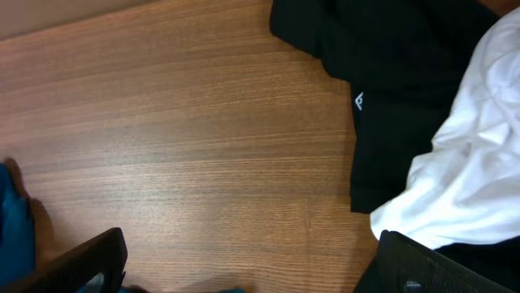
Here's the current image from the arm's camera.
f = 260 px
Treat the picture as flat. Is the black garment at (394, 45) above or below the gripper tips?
above
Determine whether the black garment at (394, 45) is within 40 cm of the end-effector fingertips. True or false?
true
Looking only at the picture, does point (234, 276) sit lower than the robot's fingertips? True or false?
true
